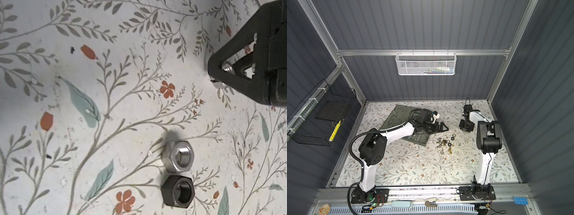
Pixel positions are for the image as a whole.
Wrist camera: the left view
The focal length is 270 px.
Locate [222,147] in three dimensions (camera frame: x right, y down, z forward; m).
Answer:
(0.077, 0.037, 0.255)

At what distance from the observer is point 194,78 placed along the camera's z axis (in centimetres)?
24.7

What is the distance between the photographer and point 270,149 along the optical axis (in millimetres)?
300

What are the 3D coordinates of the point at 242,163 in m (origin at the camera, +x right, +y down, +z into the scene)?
(0.106, 0.056, 0.269)

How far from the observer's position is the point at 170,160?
0.679 feet

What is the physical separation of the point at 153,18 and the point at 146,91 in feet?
0.187

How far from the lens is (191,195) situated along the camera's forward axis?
20.8 cm

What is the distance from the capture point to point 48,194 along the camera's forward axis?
0.171 metres

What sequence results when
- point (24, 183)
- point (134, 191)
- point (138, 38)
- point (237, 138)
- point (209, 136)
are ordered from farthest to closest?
point (237, 138)
point (209, 136)
point (138, 38)
point (134, 191)
point (24, 183)

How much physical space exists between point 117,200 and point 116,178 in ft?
0.048

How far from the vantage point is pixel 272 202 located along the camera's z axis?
0.289 metres

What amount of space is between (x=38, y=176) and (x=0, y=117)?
0.113 ft

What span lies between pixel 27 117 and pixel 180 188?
0.112 meters

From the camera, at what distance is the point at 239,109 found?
27.7cm

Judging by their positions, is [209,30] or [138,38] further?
[209,30]

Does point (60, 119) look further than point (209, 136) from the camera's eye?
No

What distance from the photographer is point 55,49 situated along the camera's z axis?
0.188 meters

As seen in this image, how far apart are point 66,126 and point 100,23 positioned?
71 mm

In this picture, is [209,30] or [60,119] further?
[209,30]

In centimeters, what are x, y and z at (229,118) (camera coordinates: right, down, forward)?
(8.8, 1.0, 26.6)

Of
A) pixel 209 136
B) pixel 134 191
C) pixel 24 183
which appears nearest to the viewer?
pixel 24 183

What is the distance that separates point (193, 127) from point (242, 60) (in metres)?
0.081

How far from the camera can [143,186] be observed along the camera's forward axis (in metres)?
0.203
